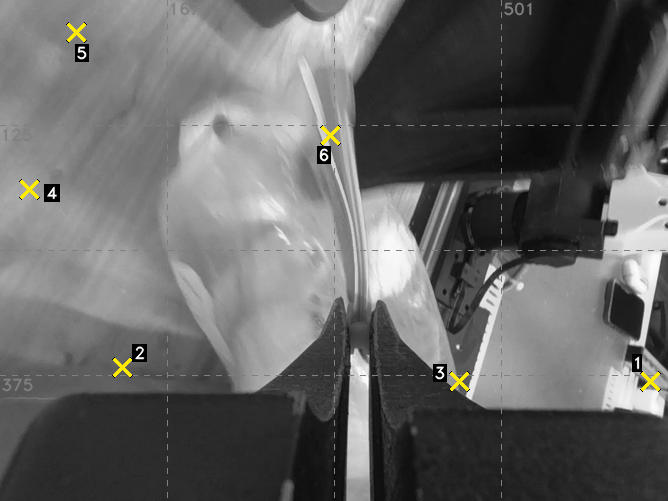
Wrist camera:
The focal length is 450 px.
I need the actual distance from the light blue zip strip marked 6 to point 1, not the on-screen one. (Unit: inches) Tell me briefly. The distance is about 37 inches.
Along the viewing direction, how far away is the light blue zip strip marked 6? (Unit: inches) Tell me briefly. Roughly 5 inches from the viewpoint.
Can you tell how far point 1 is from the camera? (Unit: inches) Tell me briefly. Point 1 sits about 31 inches away.
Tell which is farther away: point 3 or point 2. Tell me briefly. Point 3 is deeper.
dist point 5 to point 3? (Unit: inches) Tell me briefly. Just about 17 inches.
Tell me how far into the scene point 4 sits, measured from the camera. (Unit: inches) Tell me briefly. About 10 inches from the camera.
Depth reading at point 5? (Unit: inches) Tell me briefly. That's 11 inches.
